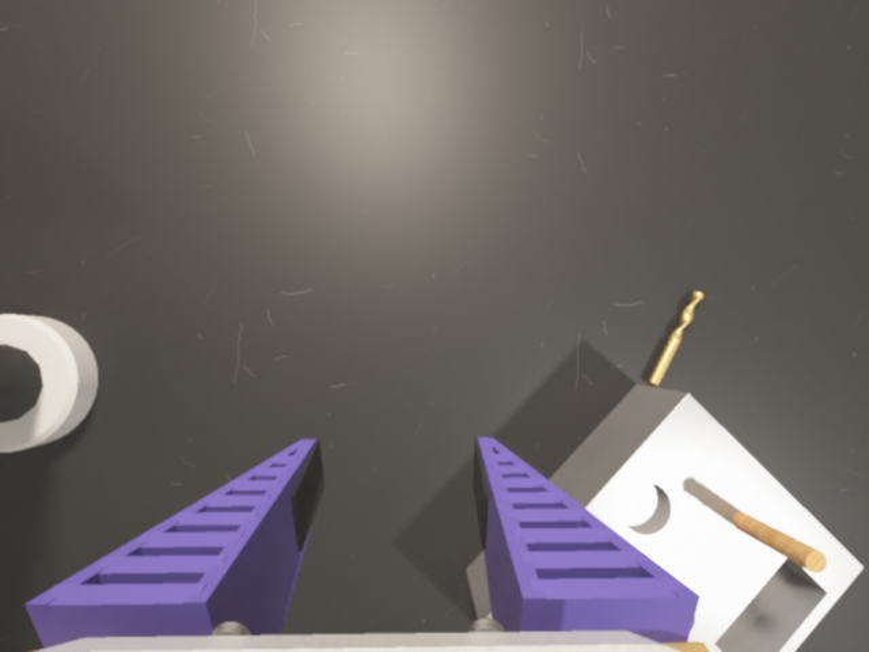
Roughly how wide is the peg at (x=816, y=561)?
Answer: 0.4 inches
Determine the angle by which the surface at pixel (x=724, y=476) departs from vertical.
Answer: 90°
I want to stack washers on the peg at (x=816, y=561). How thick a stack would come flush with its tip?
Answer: 1.8 inches
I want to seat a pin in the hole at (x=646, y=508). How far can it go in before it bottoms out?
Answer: 0.3 inches
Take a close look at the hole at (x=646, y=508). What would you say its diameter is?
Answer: 1.2 inches
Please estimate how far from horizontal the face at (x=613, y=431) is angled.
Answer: 90°
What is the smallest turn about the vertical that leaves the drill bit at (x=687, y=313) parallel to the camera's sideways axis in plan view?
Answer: 61°
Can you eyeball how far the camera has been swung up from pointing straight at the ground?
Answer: 4°
